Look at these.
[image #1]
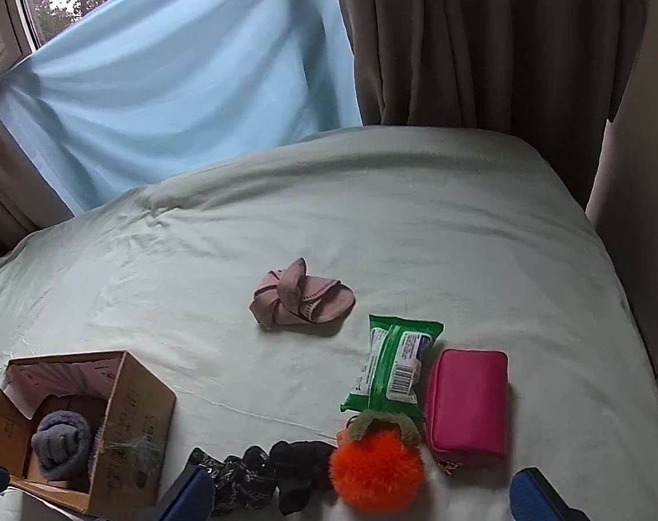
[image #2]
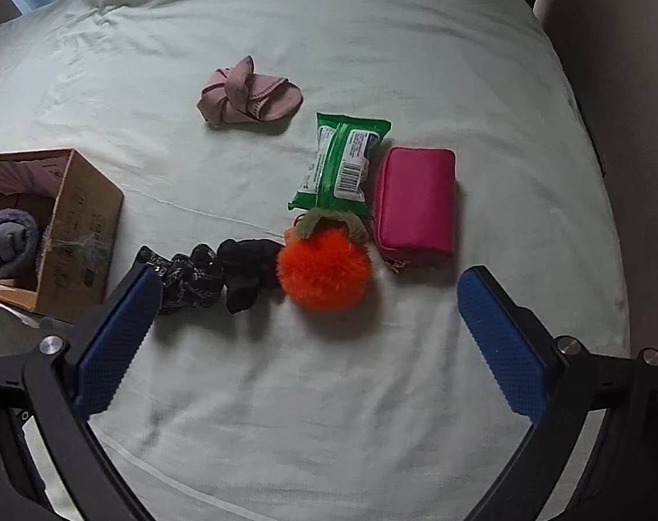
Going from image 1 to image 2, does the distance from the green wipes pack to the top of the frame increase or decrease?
decrease
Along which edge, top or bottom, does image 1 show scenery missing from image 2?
top
